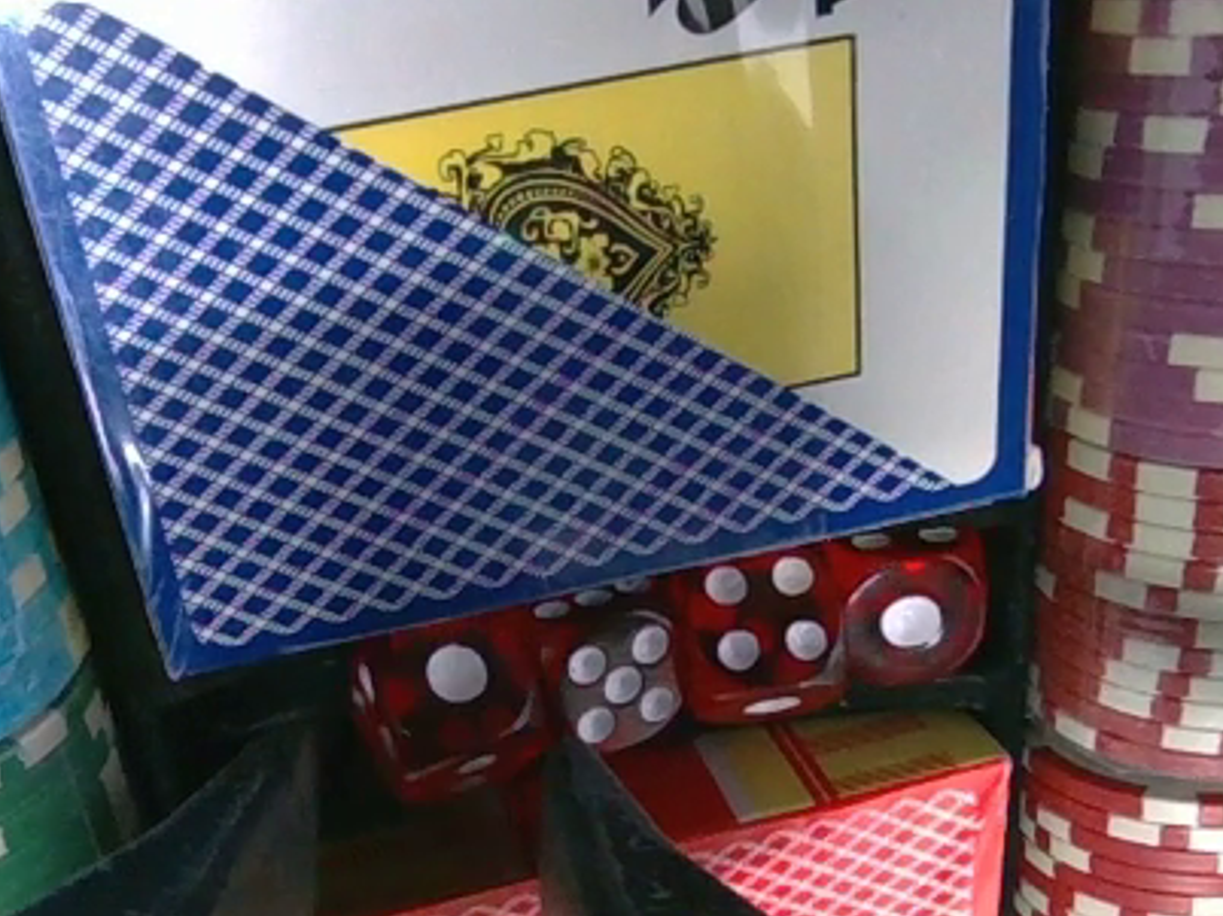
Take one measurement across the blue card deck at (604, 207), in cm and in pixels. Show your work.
Actual span ≈ 8.9 cm
Edges: (68, 323), (1037, 115)
Apparent span = √((1037 − 68)² + (323 − 115)²) = 991 px
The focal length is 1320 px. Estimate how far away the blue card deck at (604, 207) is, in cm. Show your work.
Distance = focal length × actual span / apparent span = 1320 × 8.9 / 991 = 11.9 cm
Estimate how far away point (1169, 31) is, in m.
0.115
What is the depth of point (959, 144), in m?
0.119
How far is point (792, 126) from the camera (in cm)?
11.6
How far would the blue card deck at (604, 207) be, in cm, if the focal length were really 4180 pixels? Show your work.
Distance = focal length × actual span / apparent span = 4180 × 8.9 / 991 = 37.5 cm
